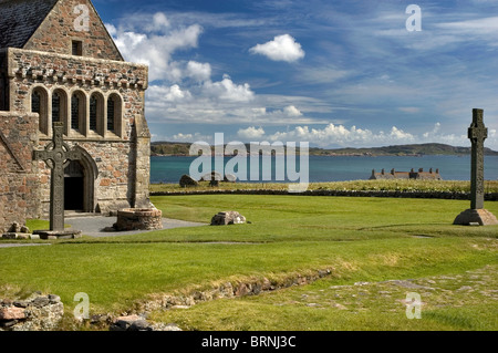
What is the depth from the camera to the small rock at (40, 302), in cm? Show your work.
Edge pixels: (30, 301), (51, 299)
Physical size across the line of sight ≈ 40.3 cm
Size in pixels = √((51 − 30)² + (301 − 299)²) = 21 px
Focal length ≈ 600 px
Distance = focal length × physical size / size in pixels = 600 × 40.3 / 21 = 1151.4 cm
